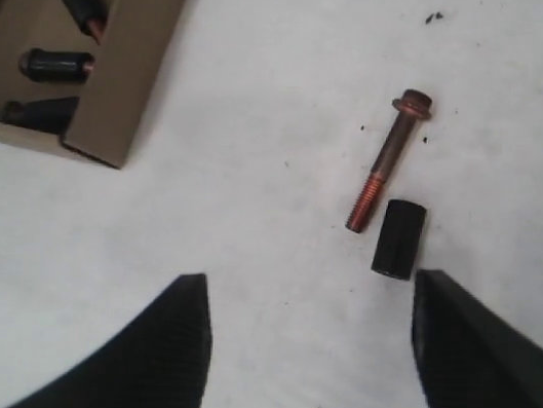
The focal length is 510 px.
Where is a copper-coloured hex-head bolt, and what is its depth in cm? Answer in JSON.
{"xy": [413, 106], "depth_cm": 24.6}
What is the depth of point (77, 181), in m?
0.30
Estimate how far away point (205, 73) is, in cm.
30.1
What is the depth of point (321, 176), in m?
0.27
